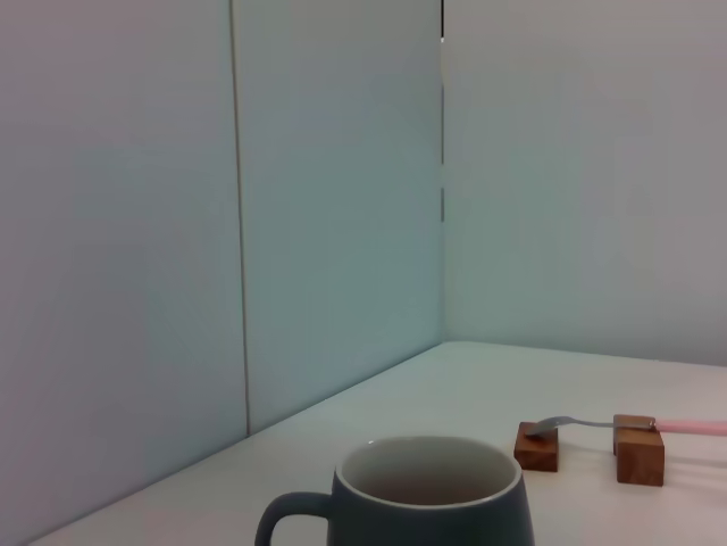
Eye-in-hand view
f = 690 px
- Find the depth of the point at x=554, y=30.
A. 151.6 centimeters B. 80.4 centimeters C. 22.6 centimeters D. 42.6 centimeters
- B. 80.4 centimeters
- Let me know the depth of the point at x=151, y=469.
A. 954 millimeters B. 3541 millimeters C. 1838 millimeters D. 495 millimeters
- D. 495 millimeters
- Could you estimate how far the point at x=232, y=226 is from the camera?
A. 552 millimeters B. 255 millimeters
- A. 552 millimeters
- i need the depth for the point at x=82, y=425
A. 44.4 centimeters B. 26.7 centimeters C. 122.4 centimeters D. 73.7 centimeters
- A. 44.4 centimeters
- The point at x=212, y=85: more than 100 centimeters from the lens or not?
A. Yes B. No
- B. No
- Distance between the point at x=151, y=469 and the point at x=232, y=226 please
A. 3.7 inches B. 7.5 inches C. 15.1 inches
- B. 7.5 inches
